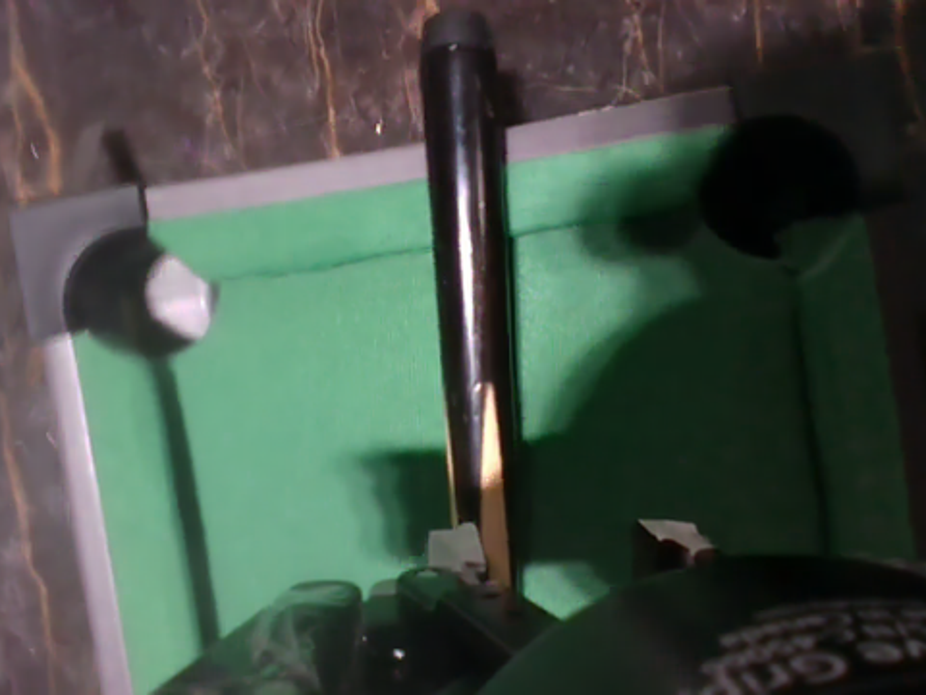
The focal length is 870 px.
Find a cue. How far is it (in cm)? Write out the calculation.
Location: (460, 58)
Opposite edges: (438, 302), (507, 297)
Span in pixels = √((507 − 438)² + (302 − 297)²) = 69 px
Physical span ≈ 1.7 cm
Distance = focal length × physical span / span in pixels = 870 × 1.7 / 69 = 21.4 cm
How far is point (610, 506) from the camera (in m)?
0.25
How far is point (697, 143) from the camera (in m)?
0.23
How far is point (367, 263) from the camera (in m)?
0.25
